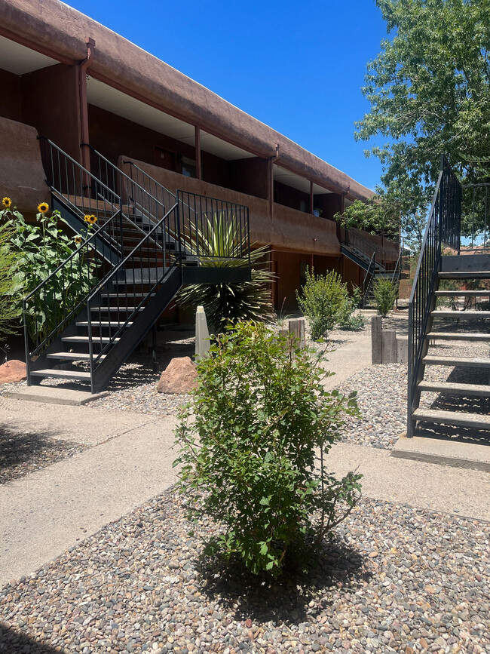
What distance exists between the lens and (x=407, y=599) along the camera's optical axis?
7.74ft

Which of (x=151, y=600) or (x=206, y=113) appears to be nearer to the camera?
(x=151, y=600)

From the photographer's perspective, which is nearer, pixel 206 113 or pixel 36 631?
pixel 36 631

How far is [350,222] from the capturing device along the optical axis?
20.7 meters

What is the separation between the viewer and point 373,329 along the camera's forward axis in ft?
28.0

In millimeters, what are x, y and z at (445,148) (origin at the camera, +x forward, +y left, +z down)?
(12516, -4929, -4381)

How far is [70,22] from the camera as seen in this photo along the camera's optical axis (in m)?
9.41

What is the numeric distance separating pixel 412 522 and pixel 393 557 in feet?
1.47

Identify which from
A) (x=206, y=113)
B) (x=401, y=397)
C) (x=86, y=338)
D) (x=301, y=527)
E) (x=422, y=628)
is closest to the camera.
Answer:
(x=422, y=628)

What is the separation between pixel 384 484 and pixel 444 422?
1.10 metres

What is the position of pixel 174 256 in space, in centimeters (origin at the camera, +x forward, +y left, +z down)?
(862, 120, -120)

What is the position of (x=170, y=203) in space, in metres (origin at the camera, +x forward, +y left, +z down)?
(12.30, 1.80, -2.99)

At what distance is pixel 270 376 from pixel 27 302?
6.46m

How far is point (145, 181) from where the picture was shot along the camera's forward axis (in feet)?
39.5

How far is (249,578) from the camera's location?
256 centimetres

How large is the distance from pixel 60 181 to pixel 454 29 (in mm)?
9601

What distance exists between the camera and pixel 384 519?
3.15 metres

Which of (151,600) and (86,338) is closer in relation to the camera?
(151,600)

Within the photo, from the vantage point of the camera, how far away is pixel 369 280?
2559 cm

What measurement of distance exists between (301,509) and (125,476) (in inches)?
75.9

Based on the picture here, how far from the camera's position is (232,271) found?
9.42m

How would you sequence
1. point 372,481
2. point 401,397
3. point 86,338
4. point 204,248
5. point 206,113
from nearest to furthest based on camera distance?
1. point 372,481
2. point 401,397
3. point 86,338
4. point 204,248
5. point 206,113

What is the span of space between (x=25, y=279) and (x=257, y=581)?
260 inches
